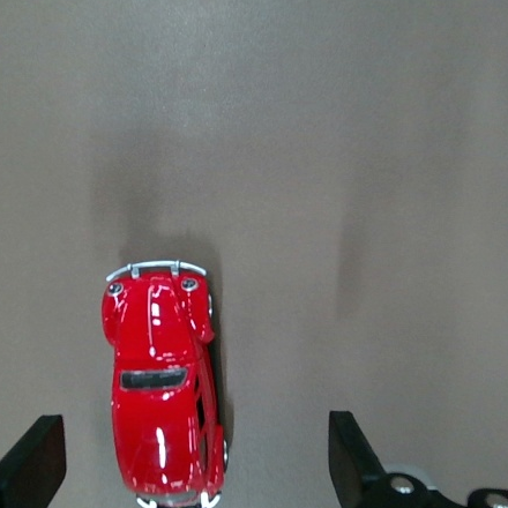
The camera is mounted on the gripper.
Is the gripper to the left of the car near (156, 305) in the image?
no
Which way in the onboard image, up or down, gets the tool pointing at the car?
up
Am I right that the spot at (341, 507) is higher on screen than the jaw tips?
no
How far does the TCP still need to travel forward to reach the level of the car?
0.014 m
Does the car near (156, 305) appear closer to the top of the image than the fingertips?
yes
